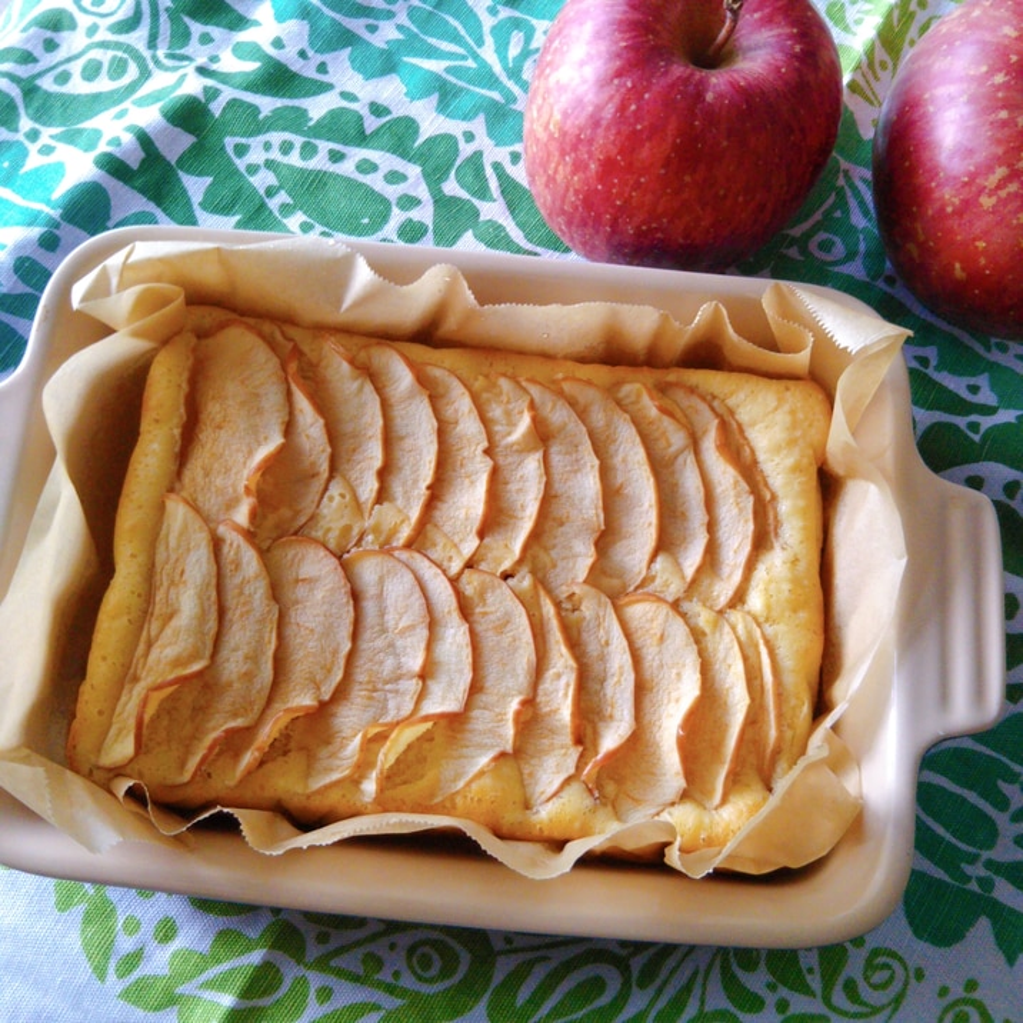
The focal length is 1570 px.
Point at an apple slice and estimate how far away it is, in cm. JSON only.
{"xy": [169, 626], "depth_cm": 39.9}
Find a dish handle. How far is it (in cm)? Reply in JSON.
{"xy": [952, 610], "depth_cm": 41.3}
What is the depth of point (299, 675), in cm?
39.9
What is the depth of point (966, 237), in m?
0.45
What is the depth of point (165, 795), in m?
0.39
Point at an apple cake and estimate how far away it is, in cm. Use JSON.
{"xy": [456, 587], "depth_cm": 41.3}
